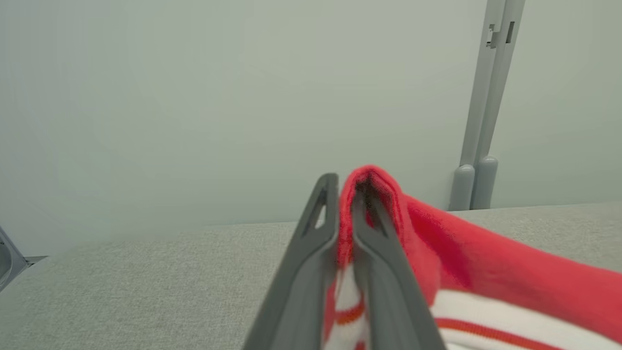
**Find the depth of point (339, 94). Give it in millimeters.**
551 mm.

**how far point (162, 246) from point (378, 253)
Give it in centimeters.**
33 cm.

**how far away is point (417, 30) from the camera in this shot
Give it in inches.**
20 in.

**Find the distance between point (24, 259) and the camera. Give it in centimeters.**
75 cm.

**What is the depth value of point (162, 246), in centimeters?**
35 cm.

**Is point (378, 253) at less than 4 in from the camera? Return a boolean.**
True

